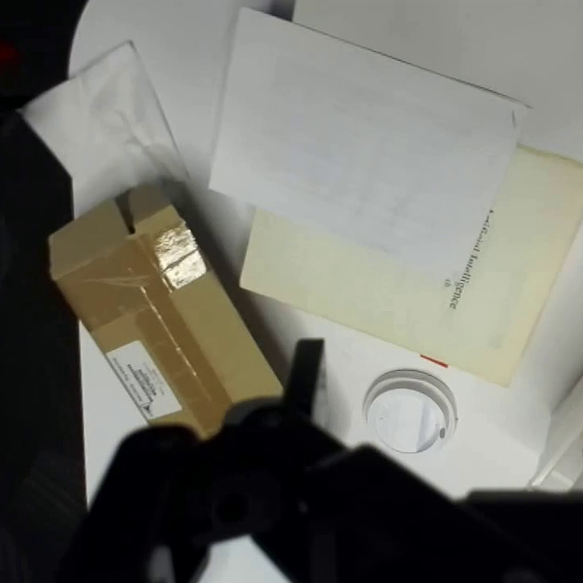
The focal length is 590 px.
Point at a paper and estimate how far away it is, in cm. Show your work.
Position in the image: (365, 146)
Endpoints: (223, 102), (493, 196)
Size in the image = √((493 - 223)² + (196 - 102)²) = 286 px
True size ≈ 21.0 cm
Distance = focal length · true size / size in the image = 590 · 21.0 / 286 = 43.3 cm
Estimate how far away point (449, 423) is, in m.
0.531
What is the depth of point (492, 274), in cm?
45.1
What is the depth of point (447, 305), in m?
0.467
